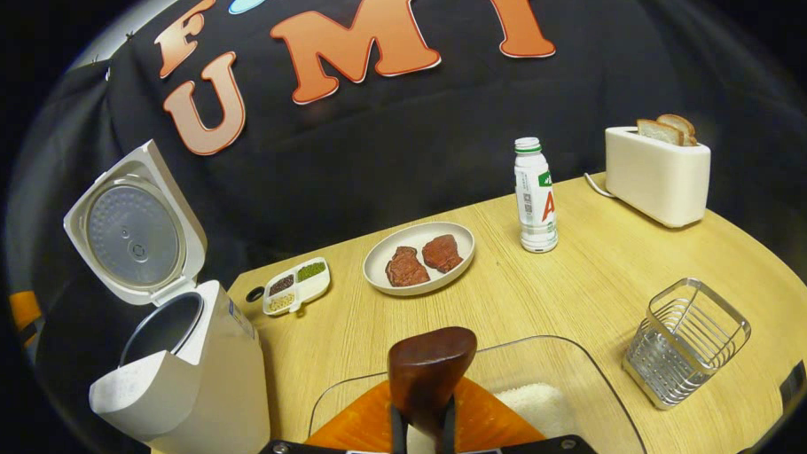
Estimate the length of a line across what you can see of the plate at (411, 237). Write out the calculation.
Actual span ≈ 20.0 cm
Edge pixels: (364, 277), (475, 240)
Apparent span = √((475 − 364)² + (277 − 240)²) = 117 px
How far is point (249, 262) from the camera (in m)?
0.81
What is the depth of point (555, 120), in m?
0.58
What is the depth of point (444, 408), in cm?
9.7
